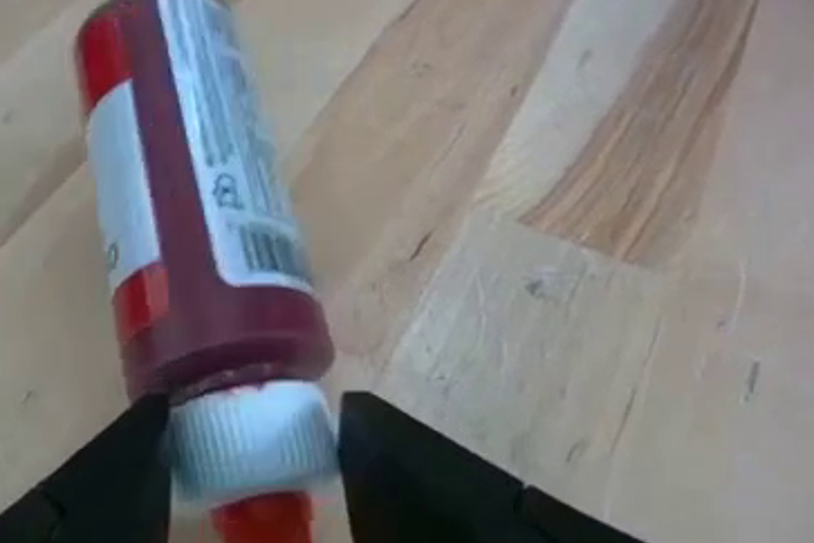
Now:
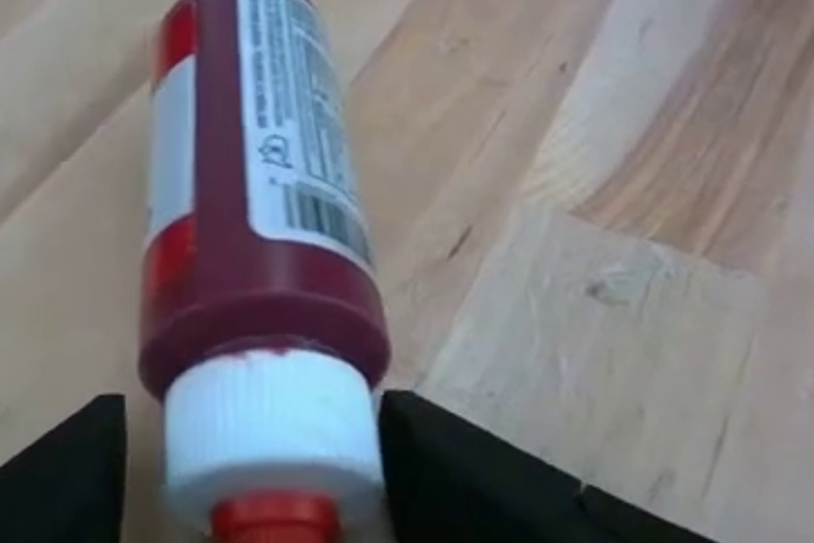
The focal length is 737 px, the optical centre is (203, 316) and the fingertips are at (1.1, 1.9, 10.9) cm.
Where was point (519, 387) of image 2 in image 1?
[466, 370]
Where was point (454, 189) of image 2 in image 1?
[416, 199]
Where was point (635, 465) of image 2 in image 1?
[556, 437]
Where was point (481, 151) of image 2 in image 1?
[439, 165]
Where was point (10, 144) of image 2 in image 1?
[27, 151]
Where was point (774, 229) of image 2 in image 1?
[683, 237]
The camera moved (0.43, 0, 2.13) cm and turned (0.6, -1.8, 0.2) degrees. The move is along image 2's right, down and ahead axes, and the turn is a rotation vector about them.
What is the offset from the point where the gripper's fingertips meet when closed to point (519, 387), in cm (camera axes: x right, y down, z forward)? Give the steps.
Match in image 1: (466, 370)
Lens distortion: small
Without the rotation = (466, 370) rotated by (-0.6, 1.8, -0.2) degrees = (493, 377)
Shift in x = 493 - 519 = -26 px
Pixels from centre = 493 - 203 = 290 px
Depth = (focal length × move right - pixels from centre × move ahead) / shift = (737 × 0.43 - 290 × 2.13) / (-26) = (316.91 - 617.7) / (-26) = -300.79 / (-26) = 11.6 cm
Right of the camera = (x - centre x) × depth / focal length = (519 - 203) × 11.6 / 737 = 5.0 cm
Down from the camera = (y - centre y) × depth / focal length = (387 - 316) × 11.6 / 737 = 1.1 cm
Offset = (right, down, depth) - fingertips = (5.0, 1.1, 11.6) - (1.1, 1.9, 10.9) = (3.9, -0.8, 0.7) cm
Would the fingertips close on that exact spot? maybe
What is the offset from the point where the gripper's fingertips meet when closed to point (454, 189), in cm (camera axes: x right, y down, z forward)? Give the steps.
Match in image 1: (416, 199)
Lens distortion: small
Without the rotation = (416, 199) rotated by (-0.6, 1.8, -0.2) degrees = (441, 205)
Shift in y = 205 - 189 = 16 px
Pixels from centre = 205 - 316 = -111 px
Depth = (focal length × move down - pixels from centre × move ahead) / shift = (737 × 0 - (-111) × 2.13) / 16 = (0 - (-236.43)) / 16 = 236.43 / 16 = 14.8 cm
Right of the camera = (x - centre x) × depth / focal length = (454 - 203) × 14.8 / 737 = 5.0 cm
Down from the camera = (y - centre y) × depth / focal length = (189 - 316) × 14.8 / 737 = -2.6 cm
Offset = (right, down, depth) - fingertips = (5.0, -2.6, 14.8) - (1.1, 1.9, 10.9) = (3.9, -4.5, 3.9) cm
Would the fingertips close on that exact spot? no
